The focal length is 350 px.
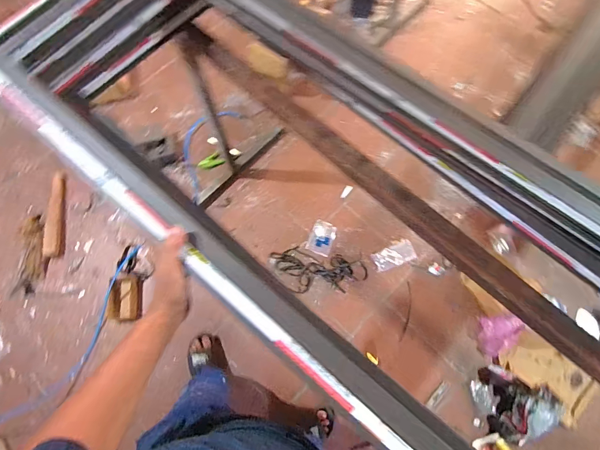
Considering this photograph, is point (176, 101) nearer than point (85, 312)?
No

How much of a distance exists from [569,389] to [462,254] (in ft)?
3.70

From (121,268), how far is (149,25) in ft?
3.28

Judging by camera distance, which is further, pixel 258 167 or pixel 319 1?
pixel 319 1

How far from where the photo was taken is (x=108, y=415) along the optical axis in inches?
15.96

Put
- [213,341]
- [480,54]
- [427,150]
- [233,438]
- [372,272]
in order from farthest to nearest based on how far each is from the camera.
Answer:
[480,54]
[372,272]
[213,341]
[427,150]
[233,438]

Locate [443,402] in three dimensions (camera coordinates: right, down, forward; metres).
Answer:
(0.545, 0.677, 1.335)

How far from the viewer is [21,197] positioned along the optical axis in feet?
5.12

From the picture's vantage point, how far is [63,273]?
4.709 feet

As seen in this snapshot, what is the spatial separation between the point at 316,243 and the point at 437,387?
2.376ft

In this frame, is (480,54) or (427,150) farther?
(480,54)

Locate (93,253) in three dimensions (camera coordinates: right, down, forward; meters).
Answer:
(-0.906, 0.126, 1.480)

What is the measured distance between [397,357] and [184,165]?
1261 millimetres

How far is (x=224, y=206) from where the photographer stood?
5.101 feet

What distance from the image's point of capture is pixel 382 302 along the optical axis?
1.43 m

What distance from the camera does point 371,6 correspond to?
1.87 m

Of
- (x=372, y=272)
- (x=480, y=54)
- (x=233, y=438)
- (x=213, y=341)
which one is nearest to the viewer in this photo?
(x=233, y=438)

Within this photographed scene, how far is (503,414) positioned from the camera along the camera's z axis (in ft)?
4.22

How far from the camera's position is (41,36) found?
24.41 inches

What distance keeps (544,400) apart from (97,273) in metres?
1.80

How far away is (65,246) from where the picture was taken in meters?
1.47

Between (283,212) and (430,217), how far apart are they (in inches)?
38.15

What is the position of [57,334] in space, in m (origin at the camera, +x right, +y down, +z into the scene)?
(-0.983, 0.446, 1.365)
